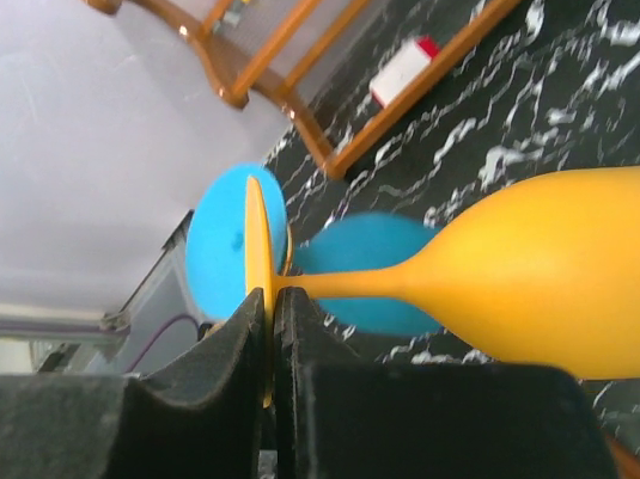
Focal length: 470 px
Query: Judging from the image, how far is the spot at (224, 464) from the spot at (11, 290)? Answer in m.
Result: approx 0.81 m
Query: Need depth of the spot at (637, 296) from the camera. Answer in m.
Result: I'd say 0.15 m.
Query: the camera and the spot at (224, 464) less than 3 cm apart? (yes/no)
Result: No
